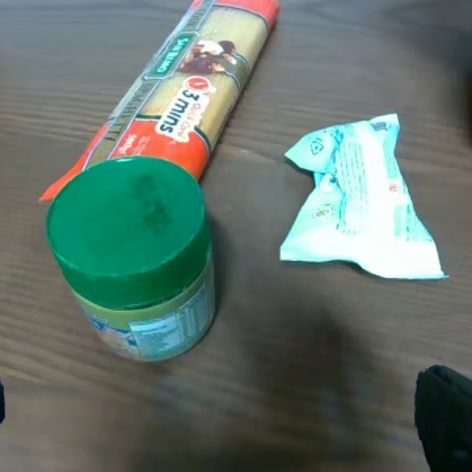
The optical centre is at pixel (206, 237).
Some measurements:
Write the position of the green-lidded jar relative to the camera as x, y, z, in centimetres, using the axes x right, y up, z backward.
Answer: (-3.2, 0.7, -17.1)
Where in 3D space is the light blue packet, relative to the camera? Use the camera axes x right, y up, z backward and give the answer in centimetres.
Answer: (7.8, 0.6, -22.2)
